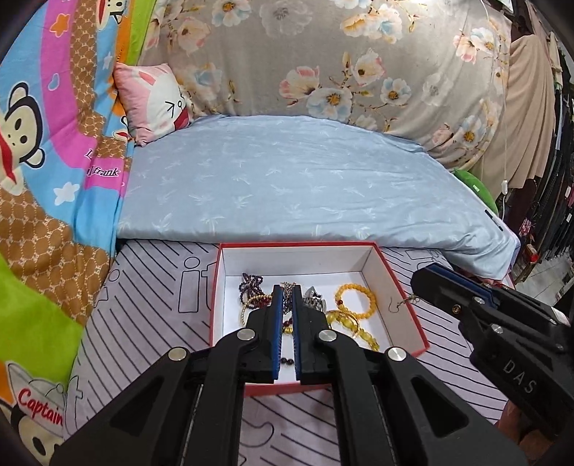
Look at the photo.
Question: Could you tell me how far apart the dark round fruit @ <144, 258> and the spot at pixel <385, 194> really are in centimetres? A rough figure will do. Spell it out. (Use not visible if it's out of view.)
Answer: not visible

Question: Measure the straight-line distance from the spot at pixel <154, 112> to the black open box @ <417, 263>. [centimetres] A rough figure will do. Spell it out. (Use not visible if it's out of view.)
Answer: not visible

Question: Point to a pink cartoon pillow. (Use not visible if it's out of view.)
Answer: <155, 102>

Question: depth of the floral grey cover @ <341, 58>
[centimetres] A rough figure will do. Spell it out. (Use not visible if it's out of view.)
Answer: Seventy-four centimetres.

